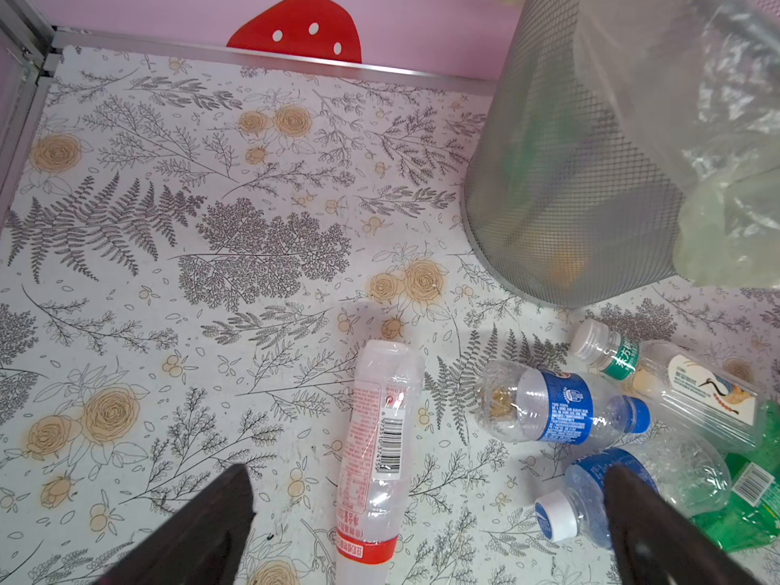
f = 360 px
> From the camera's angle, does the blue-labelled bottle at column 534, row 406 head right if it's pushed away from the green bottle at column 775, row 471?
No
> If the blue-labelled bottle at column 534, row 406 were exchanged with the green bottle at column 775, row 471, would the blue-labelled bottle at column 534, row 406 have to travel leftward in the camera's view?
No
